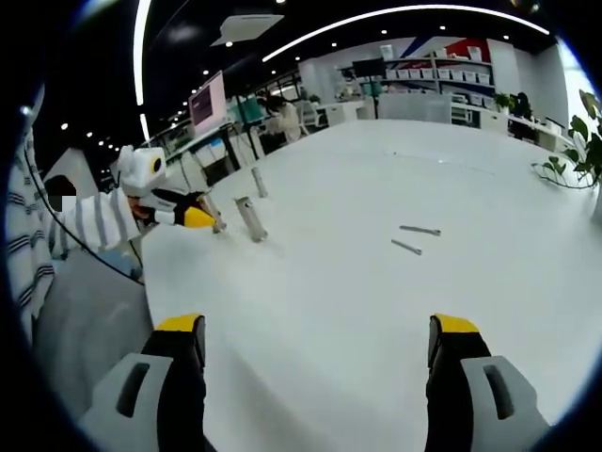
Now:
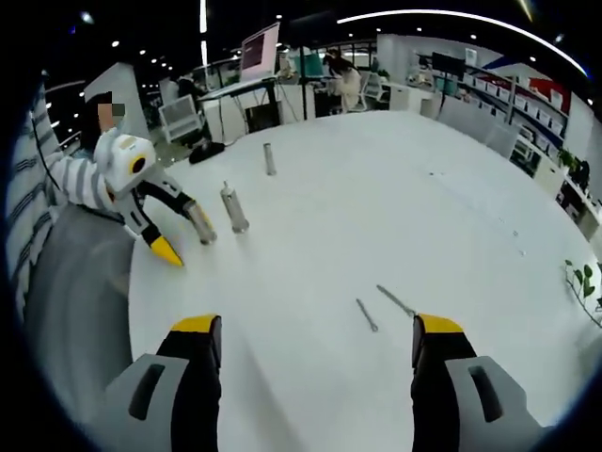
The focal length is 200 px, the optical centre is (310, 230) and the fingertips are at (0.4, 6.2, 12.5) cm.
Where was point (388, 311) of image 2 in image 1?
[420, 238]
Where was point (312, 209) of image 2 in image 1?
[315, 204]
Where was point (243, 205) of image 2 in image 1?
[257, 215]
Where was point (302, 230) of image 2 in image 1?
[316, 219]
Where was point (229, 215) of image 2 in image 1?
[248, 225]
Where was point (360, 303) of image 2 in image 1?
[396, 242]
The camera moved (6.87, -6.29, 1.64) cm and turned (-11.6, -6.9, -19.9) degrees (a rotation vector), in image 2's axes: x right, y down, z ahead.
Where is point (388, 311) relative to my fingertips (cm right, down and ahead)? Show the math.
Same point in image 1: (420, 238)
Lens distortion: large, but it mostly cancels out here
With the camera's turn undone = (420, 238) rotated by (11.6, 6.9, 19.9) degrees = (449, 241)
Disparity in y = 241 − 311 = -70 px
Pixels from centre = 241 − 230 = 11 px
Depth = (focal length × move down − pixels from centre × move ahead) / disparity = (200 × (-6.29) − 11 × 1.64) / (-70) = (-1258 − 18.04) / (-70) = -1276.04 / (-70) = 18.2 cm
Right of the camera ≈ 8.0 cm
Down from the camera ≈ 8.4 cm
Offset = (right, down, depth) − fingertips = (8.0, 8.4, 18.2) − (0.4, 6.2, 12.5) = (7.6, 2.2, 5.7) cm
If I closed now, would that point be between the fingertips? no
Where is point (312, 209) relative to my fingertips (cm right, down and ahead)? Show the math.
Same point in image 1: (315, 204)
Lens distortion: small
With the camera's turn undone = (315, 204) rotated by (11.6, 6.9, 19.9) degrees = (356, 169)
Disparity in x = 356 − 312 = 44 px
Pixels from centre = 356 − 310 = 46 px
Depth = (focal length × move right − pixels from centre × move ahead) / disparity = (200 × 6.87 − 46 × 1.64) / 44 = (1374 − 75.44) / 44 = 1298.56 / 44 = 29.5 cm
Right of the camera = (x − centre x) × depth / focal length = (312 − 310) × 29.5 / 200 = 0.3 cm
Down from the camera = (y − centre y) × depth / focal length = (209 − 230) × 29.5 / 200 = -3.1 cm
Offset = (right, down, depth) − fingertips = (0.3, -3.1, 29.5) − (0.4, 6.2, 12.5) = (-0.1, -9.3, 17.0) cm
If I closed now, would that point be between the fingertips? no
